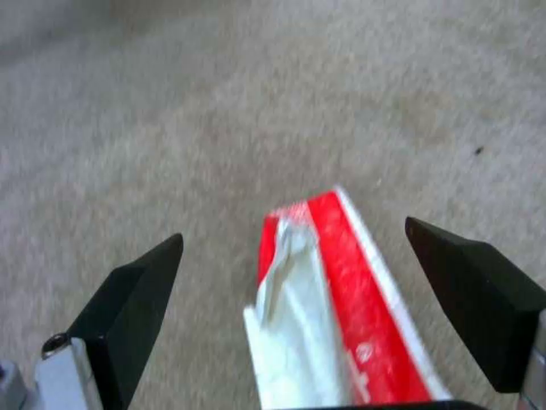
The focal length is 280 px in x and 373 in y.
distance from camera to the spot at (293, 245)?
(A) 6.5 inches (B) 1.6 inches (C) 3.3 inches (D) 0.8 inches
A
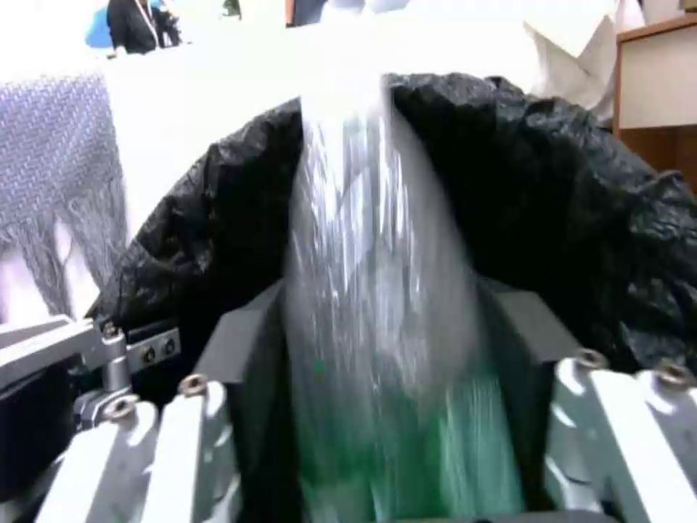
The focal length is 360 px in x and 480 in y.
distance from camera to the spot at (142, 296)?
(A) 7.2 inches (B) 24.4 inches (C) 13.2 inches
A
